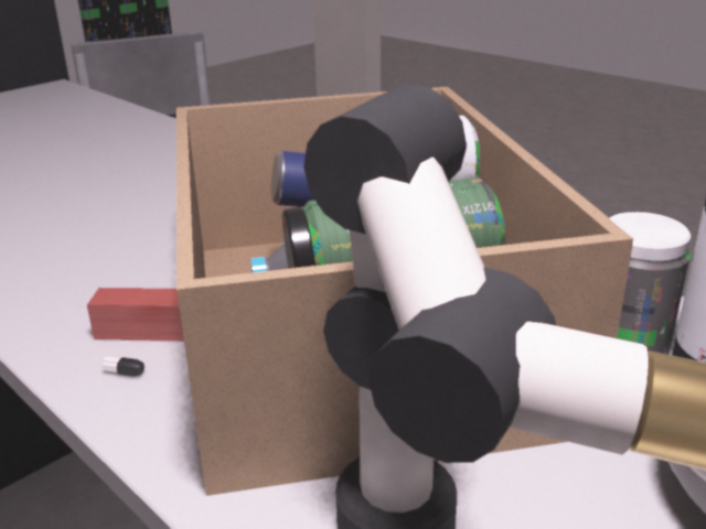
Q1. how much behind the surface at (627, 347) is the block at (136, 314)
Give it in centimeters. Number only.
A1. 39.0

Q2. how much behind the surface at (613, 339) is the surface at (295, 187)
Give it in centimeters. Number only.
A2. 40.0

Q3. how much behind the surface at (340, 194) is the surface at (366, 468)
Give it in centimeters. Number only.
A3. 9.4

